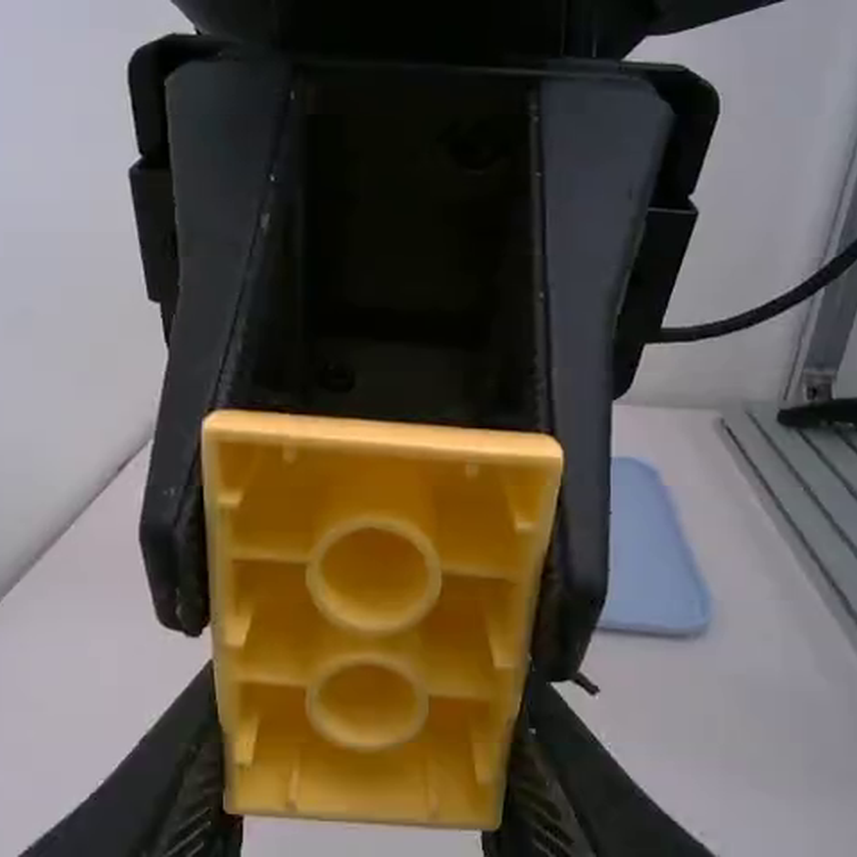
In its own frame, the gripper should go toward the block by 1 millimeter to the right and 24 millimeters up.
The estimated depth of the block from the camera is 71 millimeters.
